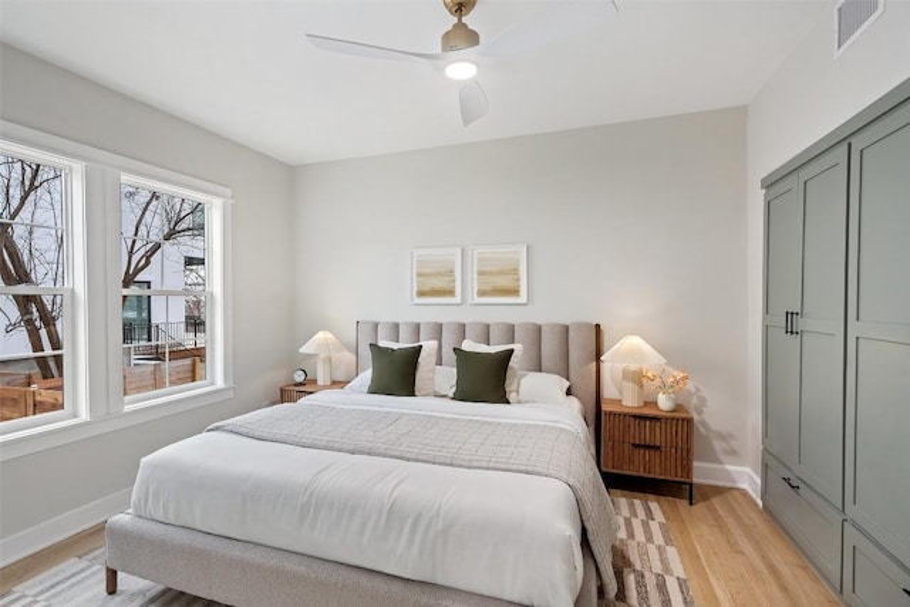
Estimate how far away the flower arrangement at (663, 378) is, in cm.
301.5
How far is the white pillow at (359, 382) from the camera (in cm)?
334.0
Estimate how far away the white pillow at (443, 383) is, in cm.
322.9
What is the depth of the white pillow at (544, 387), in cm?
302.5
